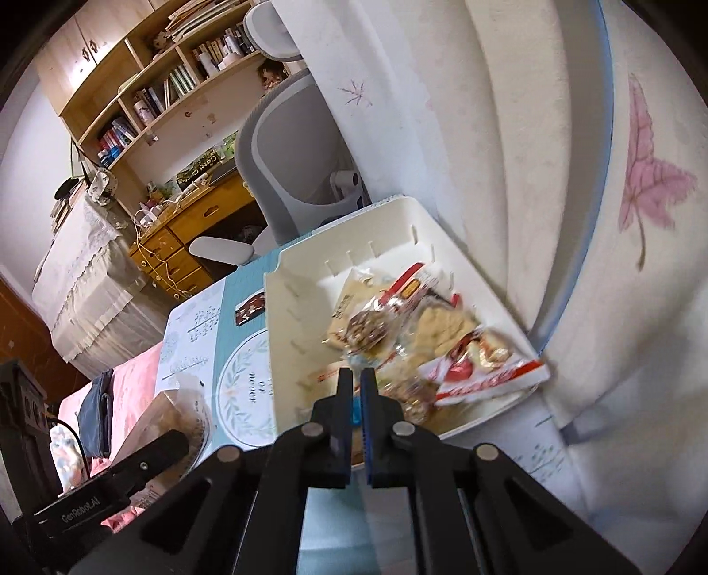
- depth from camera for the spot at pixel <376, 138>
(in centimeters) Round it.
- 43 cm.
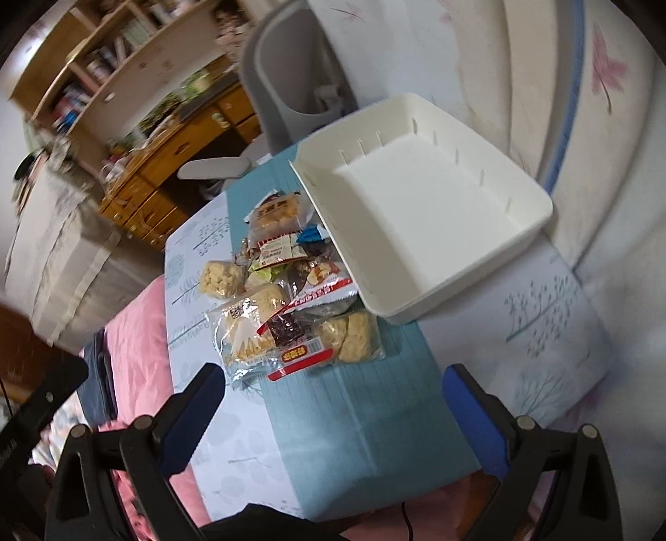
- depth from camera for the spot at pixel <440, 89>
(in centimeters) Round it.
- 33 cm.
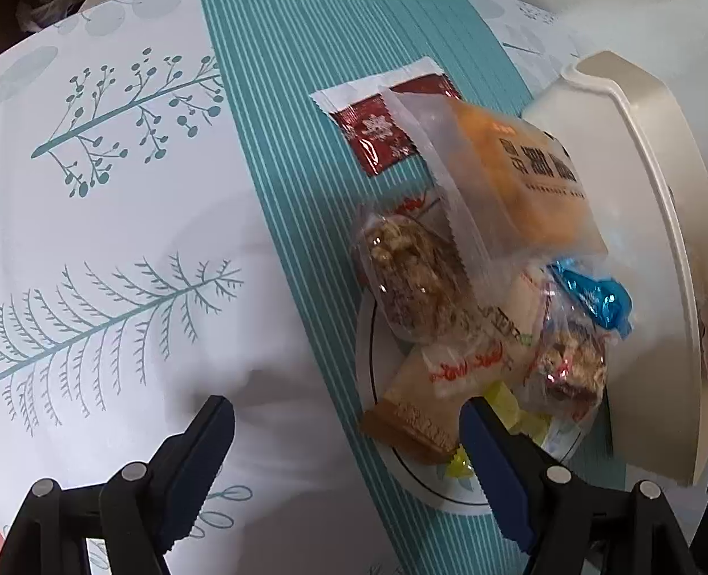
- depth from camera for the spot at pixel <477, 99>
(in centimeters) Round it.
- 21 cm.
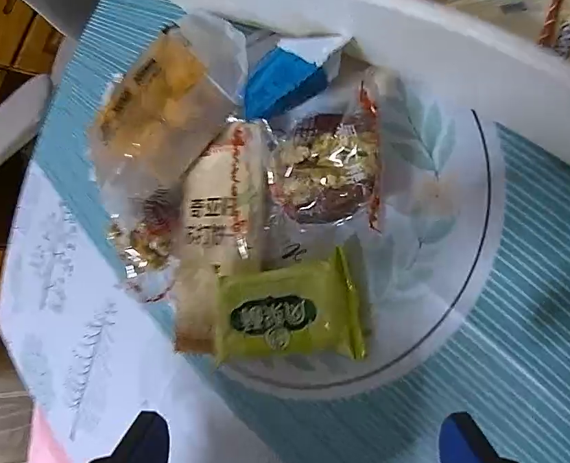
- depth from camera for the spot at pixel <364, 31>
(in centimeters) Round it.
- 13 cm.
